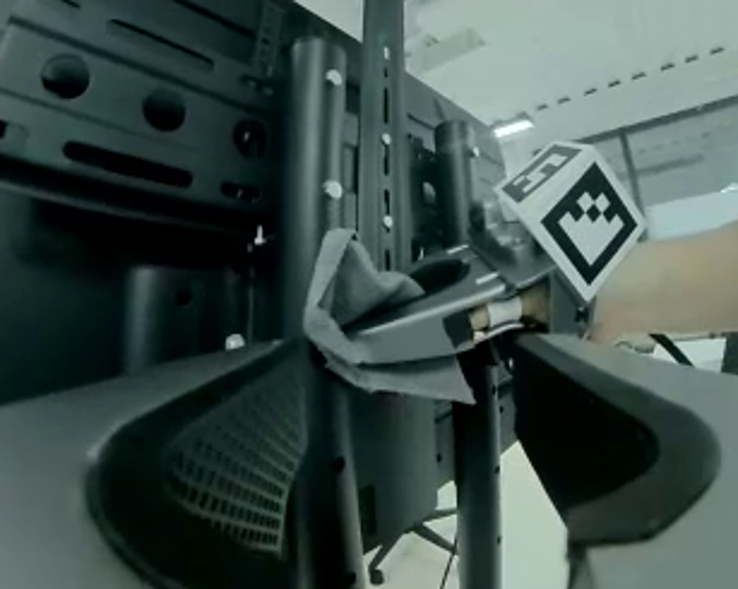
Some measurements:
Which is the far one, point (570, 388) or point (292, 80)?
point (292, 80)
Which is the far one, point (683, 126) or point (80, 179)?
point (683, 126)
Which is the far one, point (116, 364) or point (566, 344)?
point (116, 364)
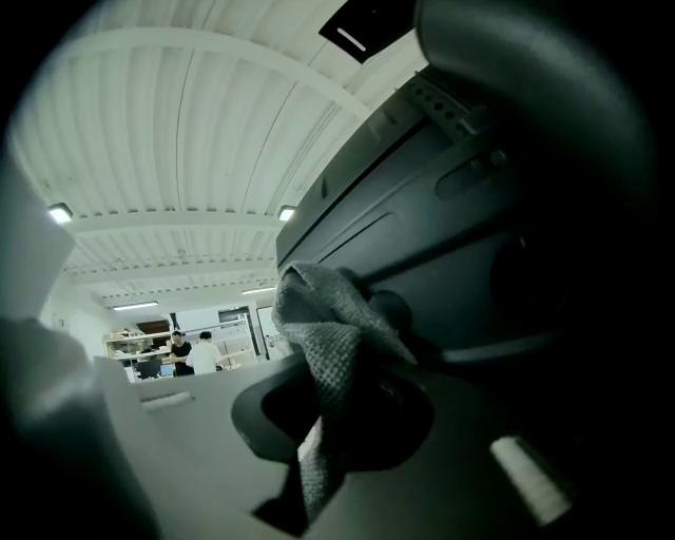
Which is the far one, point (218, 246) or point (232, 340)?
point (232, 340)
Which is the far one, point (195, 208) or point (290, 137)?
point (195, 208)
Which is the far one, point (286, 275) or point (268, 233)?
point (268, 233)
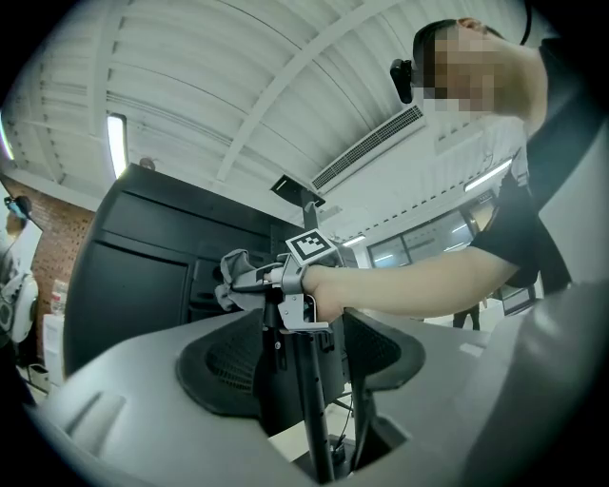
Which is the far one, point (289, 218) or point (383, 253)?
point (383, 253)
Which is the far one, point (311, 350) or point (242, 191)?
point (242, 191)
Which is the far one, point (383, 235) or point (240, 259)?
point (383, 235)
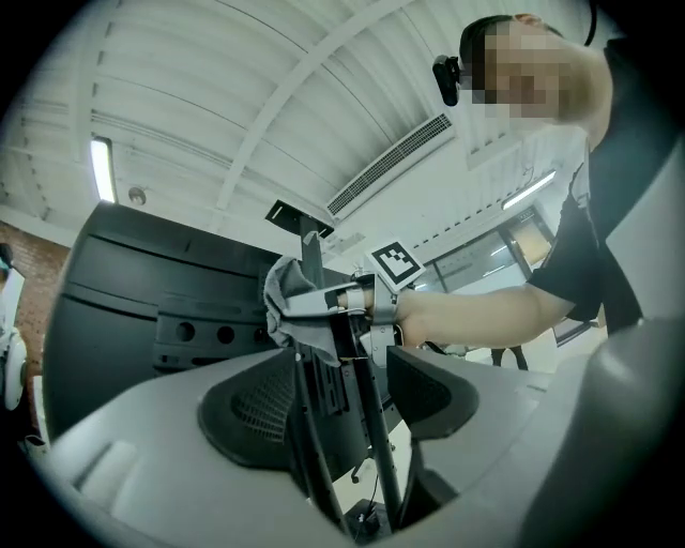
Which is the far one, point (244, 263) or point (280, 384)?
point (244, 263)
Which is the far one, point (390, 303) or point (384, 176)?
point (384, 176)
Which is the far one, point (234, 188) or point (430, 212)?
point (430, 212)
